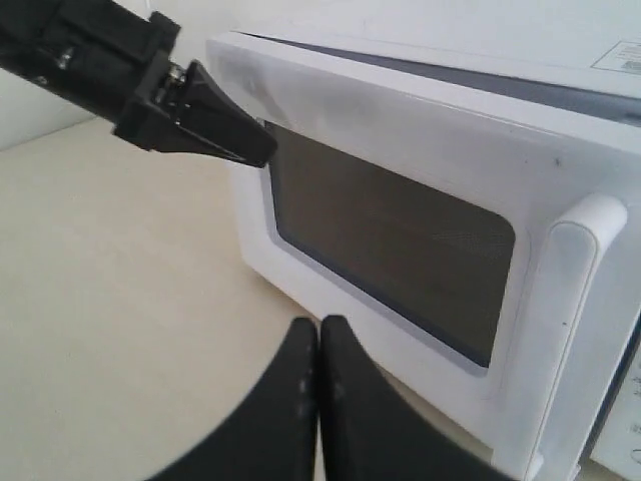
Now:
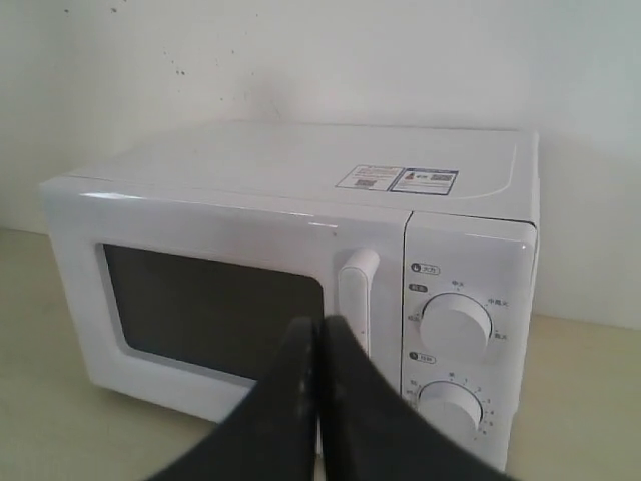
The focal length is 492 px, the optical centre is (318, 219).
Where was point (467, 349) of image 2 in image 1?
out of view
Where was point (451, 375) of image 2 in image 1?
out of view
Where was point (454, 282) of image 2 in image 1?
out of view
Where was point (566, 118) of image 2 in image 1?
out of view
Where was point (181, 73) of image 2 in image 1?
out of view
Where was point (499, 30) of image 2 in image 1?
out of view
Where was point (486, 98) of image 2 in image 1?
out of view
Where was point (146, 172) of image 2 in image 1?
[320, 36]
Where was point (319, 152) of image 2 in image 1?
[546, 24]
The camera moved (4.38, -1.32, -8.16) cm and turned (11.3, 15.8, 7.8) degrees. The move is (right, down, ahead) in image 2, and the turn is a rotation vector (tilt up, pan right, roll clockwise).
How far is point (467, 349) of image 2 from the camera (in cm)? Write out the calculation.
In image 1: out of view, so can't triangulate
Depth ≈ 33.4 cm
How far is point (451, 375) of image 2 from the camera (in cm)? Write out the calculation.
In image 1: out of view, so can't triangulate
Depth ≈ 36.7 cm
